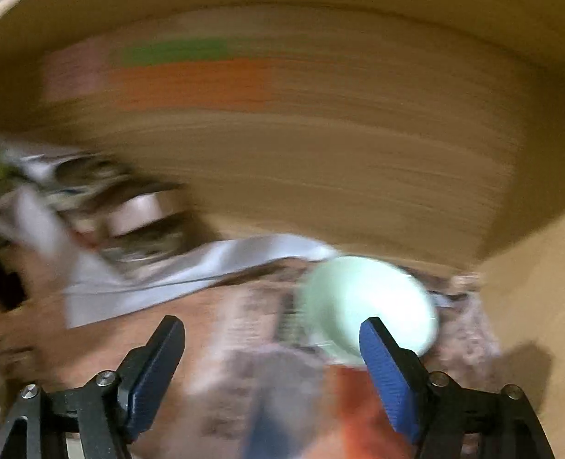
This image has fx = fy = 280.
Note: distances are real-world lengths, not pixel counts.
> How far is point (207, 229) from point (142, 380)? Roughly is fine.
~33 cm.
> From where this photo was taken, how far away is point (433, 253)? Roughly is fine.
~35 cm.
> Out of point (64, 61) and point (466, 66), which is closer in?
Point (466, 66).
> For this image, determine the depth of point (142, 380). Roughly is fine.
~7 cm.
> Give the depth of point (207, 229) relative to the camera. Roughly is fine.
~39 cm.
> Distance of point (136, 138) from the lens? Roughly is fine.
~34 cm.
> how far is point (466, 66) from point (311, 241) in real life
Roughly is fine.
~30 cm.
